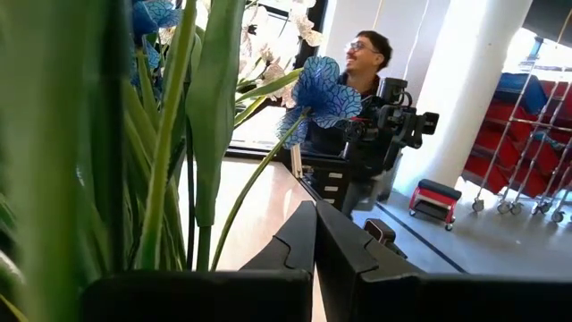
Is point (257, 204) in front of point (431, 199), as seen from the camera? Yes
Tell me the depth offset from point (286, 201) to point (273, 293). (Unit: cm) -57.1 centimeters
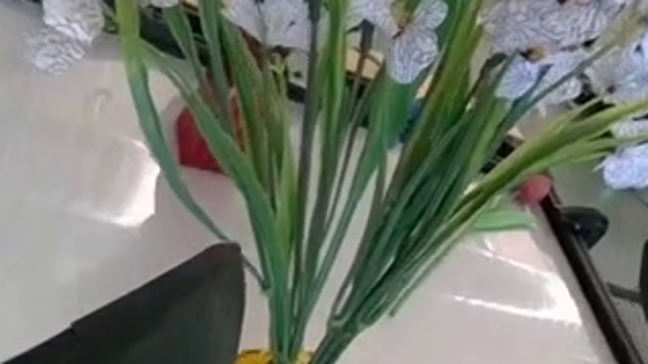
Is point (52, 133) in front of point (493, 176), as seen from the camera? No
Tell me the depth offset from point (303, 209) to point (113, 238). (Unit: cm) 19.9 centimeters
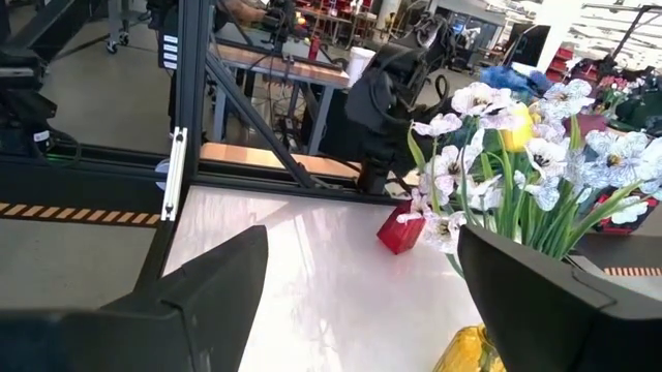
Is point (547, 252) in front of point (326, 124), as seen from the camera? Yes
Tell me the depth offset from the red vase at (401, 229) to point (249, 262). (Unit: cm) -48.1 centimeters
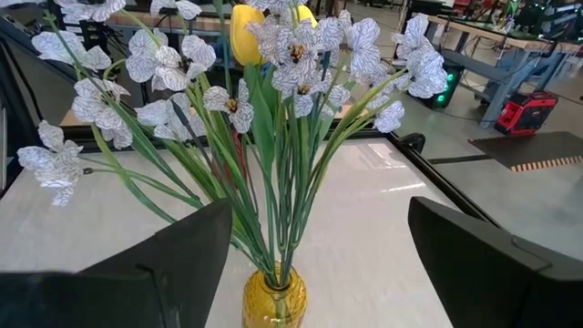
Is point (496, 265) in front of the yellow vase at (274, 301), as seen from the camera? Yes
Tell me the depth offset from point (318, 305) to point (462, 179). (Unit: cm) 193.4 centimeters
